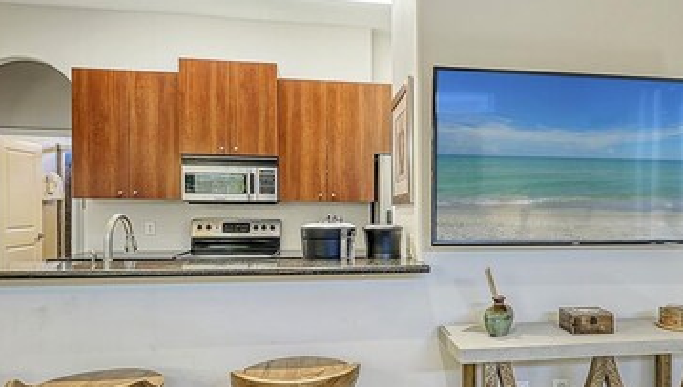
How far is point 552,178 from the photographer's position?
94.2 inches

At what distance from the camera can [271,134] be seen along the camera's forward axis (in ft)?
15.2

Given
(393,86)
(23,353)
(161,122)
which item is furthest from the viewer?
(161,122)

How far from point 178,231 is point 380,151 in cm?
183

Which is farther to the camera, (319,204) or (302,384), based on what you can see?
(319,204)

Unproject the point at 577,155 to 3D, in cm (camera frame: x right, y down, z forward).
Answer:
(106, -17, 239)

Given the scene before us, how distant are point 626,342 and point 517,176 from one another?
2.68ft

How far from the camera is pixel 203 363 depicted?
2349mm

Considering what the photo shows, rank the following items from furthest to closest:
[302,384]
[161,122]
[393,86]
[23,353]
1. [161,122]
2. [393,86]
3. [23,353]
4. [302,384]

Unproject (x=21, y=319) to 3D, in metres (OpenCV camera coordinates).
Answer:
(-1.22, 0.50, 2.31)

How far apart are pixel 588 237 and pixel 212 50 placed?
3.66 meters

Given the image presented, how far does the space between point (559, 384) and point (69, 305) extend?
2.12 meters

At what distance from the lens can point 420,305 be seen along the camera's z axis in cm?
243

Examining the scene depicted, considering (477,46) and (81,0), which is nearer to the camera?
(477,46)

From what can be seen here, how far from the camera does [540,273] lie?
8.12ft

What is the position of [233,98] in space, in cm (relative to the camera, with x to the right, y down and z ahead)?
(-83, -75, 461)

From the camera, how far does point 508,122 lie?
2.38 meters

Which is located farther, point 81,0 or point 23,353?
point 81,0

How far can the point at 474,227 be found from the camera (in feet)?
7.82

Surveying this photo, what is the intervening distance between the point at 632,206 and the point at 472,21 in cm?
112

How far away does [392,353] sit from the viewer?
2407mm

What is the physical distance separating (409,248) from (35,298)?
1.56m

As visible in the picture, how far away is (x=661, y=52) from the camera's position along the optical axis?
2534 millimetres
